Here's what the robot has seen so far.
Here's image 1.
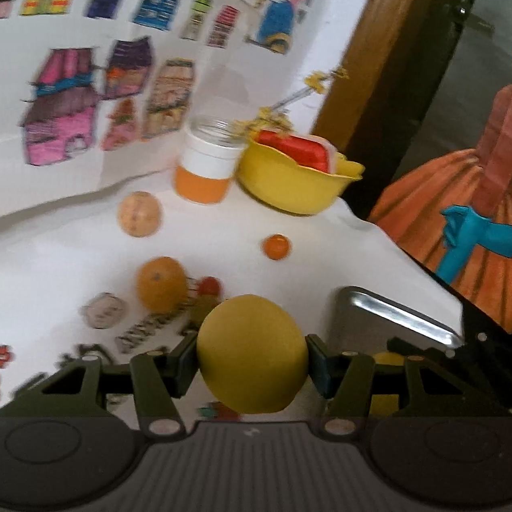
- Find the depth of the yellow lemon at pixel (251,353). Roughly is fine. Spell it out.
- twelve centimetres
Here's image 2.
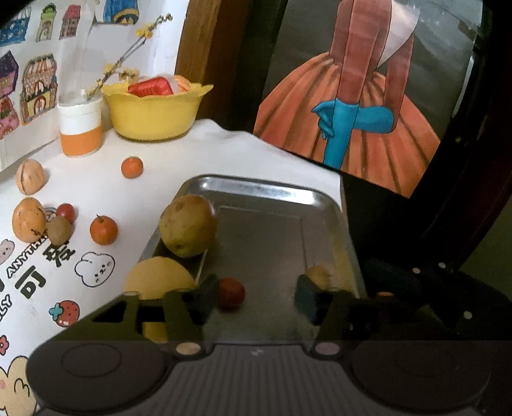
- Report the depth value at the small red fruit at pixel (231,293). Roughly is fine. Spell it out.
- eighteen centimetres
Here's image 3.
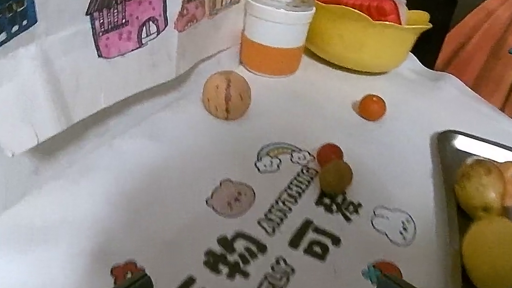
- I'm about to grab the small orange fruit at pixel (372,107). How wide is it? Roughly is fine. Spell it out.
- three centimetres
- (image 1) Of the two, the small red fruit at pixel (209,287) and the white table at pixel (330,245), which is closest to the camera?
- the small red fruit
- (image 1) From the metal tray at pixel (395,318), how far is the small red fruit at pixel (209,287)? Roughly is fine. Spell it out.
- twenty-four centimetres
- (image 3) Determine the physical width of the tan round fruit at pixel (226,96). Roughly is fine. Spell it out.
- five centimetres
